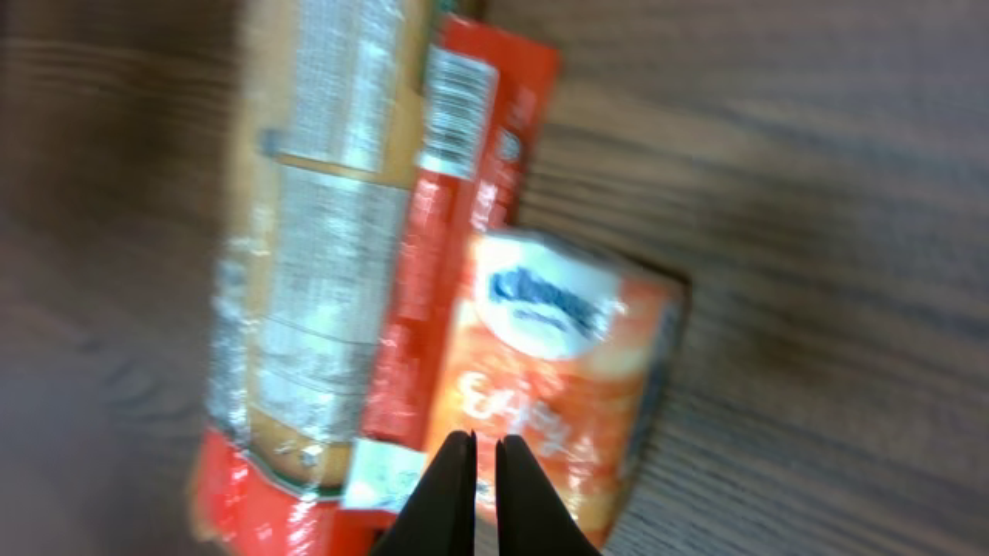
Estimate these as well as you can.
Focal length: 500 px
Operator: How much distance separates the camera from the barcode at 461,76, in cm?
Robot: About 13.6 cm from the camera.
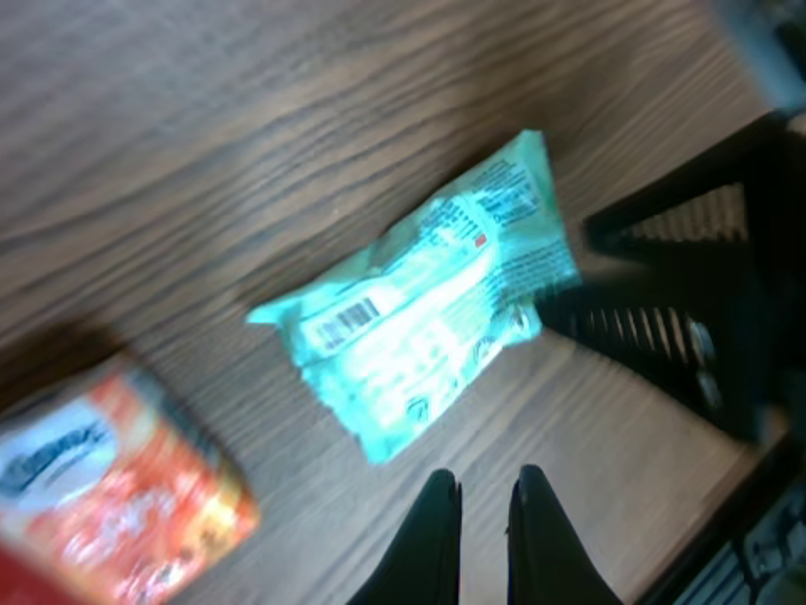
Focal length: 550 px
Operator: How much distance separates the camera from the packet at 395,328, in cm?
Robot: About 20.4 cm from the camera.
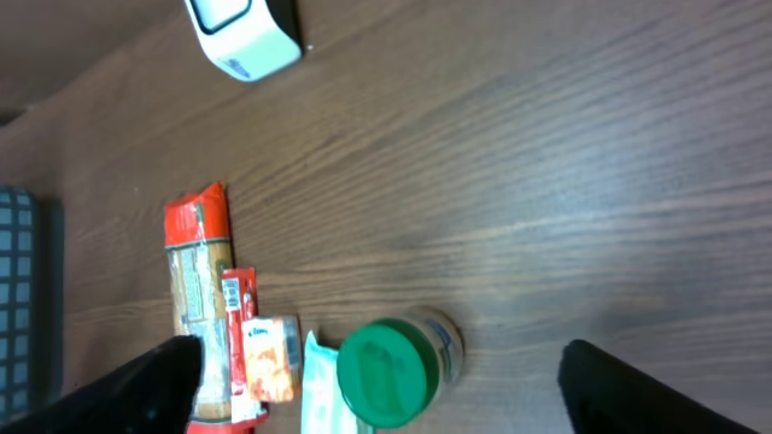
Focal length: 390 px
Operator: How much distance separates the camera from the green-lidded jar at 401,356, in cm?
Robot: About 24.4 cm from the camera.
